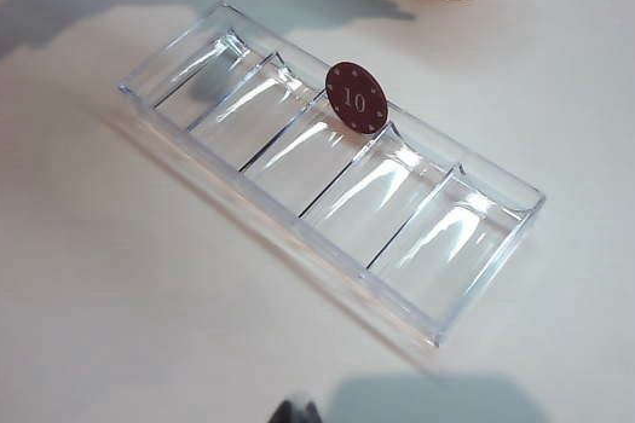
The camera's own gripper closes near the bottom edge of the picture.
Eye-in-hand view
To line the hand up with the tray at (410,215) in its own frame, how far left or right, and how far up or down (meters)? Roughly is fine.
Go 0.03 m to the right and 0.06 m down.
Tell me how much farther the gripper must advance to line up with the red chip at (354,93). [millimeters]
Around 188 mm forward.
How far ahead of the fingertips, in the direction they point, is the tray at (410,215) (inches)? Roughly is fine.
6 in from the fingertips.
